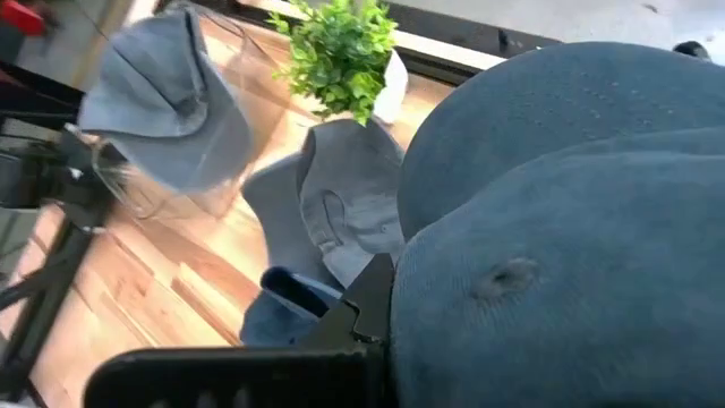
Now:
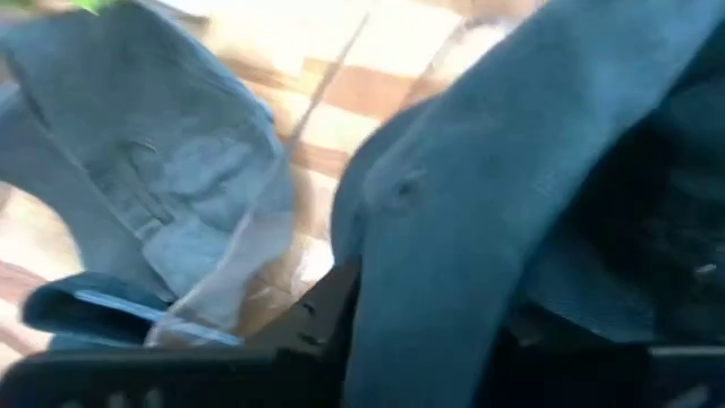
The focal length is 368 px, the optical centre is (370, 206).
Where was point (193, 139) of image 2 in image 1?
[368, 195]
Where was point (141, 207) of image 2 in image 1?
[322, 231]
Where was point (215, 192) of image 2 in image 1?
[377, 230]
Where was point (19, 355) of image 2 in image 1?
[203, 318]
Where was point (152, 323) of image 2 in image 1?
[327, 305]
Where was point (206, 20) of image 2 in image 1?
[392, 125]
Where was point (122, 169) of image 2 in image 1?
[319, 206]
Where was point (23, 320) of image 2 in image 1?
[261, 283]
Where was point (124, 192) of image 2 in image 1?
[316, 220]
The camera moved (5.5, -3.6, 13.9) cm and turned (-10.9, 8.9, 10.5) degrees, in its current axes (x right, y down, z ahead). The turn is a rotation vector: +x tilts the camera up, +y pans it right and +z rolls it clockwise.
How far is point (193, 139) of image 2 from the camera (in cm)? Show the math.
In image 1: (368, 195)
Lens distortion: small
Without the rotation = (368, 195) rotated by (10.9, -8.9, -10.5) degrees = (301, 129)
Shift in x = 301 − 193 = 108 px
Pixels from centre = 301 − 370 = -69 px
Depth = (focal length × move right − pixels from centre × move ahead) ÷ shift = (368 × 5.5 − (-69) × 13.9) ÷ 108 = (2024 − (-959.1)) ÷ 108 = 2983.1 ÷ 108 = 27.6 cm
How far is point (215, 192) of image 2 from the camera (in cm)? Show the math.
In image 1: (377, 230)
Lens distortion: small
Without the rotation = (377, 230) rotated by (10.9, -8.9, -10.5) degrees = (317, 163)
Shift in x = 317 − 215 = 102 px
Pixels from centre = 317 − 370 = -53 px
Depth = (focal length × move right − pixels from centre × move ahead) ÷ shift = (368 × 5.5 − (-53) × 13.9) ÷ 102 = (2024 − (-736.7)) ÷ 102 = 2760.7 ÷ 102 = 27.1 cm
